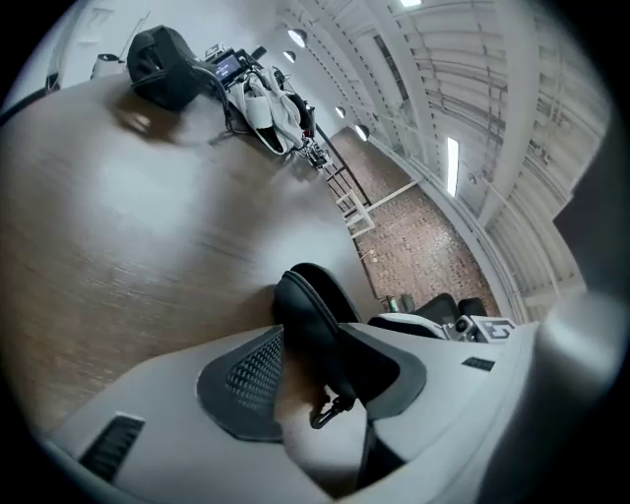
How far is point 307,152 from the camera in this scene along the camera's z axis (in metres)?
0.678

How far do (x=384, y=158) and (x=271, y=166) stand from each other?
4976 mm

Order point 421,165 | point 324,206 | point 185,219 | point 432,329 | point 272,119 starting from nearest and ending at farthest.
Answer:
point 185,219, point 432,329, point 272,119, point 324,206, point 421,165

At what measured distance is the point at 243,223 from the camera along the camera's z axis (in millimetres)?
173

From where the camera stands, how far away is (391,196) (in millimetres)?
3481

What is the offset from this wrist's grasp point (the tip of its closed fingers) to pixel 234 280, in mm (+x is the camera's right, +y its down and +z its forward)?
(-78, -22, 20)

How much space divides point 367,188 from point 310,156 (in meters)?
3.909

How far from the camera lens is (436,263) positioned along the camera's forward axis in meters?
2.491

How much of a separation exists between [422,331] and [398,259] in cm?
340.4

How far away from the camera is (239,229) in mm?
164

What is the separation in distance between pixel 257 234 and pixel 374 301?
419mm

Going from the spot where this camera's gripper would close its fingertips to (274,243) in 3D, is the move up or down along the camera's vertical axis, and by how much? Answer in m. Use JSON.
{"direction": "up", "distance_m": 0.057}

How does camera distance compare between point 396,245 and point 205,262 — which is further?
point 396,245

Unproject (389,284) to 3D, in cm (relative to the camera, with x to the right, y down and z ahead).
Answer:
(173.7, 84.0, 296.1)

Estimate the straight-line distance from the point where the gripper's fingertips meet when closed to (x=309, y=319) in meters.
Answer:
0.018

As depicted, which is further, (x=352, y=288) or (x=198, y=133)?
(x=352, y=288)

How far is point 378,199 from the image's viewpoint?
3700 mm

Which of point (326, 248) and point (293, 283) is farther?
point (326, 248)

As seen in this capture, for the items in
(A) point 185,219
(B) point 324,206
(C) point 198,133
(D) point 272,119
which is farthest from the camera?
(B) point 324,206

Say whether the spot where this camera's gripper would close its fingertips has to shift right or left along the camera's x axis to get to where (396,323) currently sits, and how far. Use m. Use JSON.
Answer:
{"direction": "right", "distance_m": 0.099}

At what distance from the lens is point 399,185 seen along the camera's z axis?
11.244 feet

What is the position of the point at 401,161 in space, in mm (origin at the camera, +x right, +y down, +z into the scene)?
(2549, -2358, 3431)

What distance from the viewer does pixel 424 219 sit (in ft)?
9.460

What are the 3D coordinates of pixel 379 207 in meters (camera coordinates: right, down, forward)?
(1.854, -1.045, 3.665)

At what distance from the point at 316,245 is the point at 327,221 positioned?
0.155 metres

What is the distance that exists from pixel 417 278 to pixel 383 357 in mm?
3440

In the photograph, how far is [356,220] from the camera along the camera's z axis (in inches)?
112.49
